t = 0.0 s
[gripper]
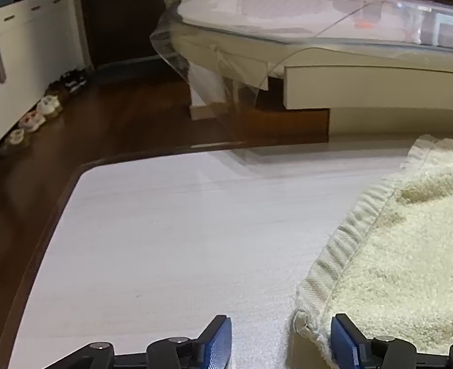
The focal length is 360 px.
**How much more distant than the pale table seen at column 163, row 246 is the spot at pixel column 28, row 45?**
1914 mm

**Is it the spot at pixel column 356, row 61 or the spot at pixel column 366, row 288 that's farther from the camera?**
the spot at pixel column 356, row 61

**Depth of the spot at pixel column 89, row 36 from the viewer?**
2908 mm

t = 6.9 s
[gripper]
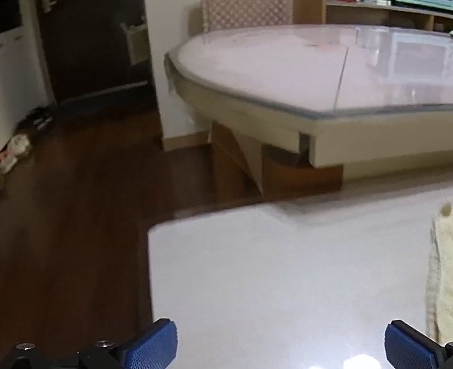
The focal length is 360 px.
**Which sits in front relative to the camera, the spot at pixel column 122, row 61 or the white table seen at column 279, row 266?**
the white table seen at column 279, row 266

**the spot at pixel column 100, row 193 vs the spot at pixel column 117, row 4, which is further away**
the spot at pixel column 117, row 4

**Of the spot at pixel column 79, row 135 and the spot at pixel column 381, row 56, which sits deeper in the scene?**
the spot at pixel column 79, row 135

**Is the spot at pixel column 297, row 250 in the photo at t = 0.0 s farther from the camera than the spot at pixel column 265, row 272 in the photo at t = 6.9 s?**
no

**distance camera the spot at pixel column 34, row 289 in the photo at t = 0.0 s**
199 mm

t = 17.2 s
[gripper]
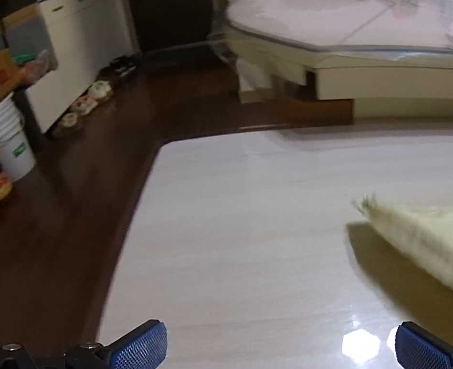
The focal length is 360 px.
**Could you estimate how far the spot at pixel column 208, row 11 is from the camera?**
2906 mm

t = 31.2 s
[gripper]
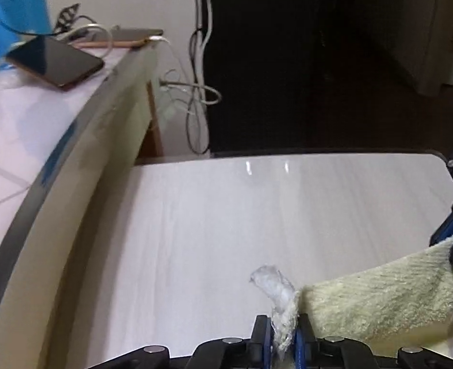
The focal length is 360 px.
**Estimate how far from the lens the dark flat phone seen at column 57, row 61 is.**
423 mm

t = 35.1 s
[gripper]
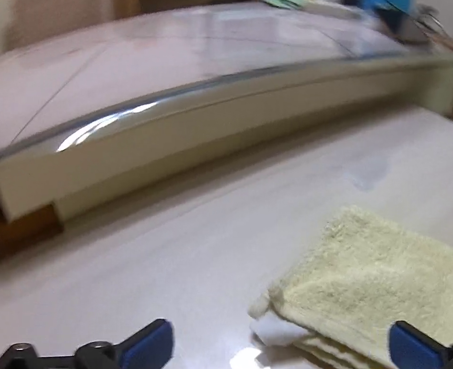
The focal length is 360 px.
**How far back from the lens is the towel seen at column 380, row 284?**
216 mm

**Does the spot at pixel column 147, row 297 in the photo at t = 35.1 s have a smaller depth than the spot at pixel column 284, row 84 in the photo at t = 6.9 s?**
yes

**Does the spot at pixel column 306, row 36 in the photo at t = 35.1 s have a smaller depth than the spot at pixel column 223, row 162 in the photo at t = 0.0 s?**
no

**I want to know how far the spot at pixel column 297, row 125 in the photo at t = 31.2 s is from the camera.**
820 mm

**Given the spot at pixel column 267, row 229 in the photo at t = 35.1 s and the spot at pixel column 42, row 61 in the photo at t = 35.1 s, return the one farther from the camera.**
the spot at pixel column 42, row 61 in the photo at t = 35.1 s

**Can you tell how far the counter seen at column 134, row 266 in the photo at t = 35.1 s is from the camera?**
270 mm

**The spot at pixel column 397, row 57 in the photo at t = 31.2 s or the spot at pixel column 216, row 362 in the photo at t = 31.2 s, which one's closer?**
the spot at pixel column 216, row 362 in the photo at t = 31.2 s

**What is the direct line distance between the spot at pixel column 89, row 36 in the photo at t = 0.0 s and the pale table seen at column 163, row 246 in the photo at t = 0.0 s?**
3259 mm

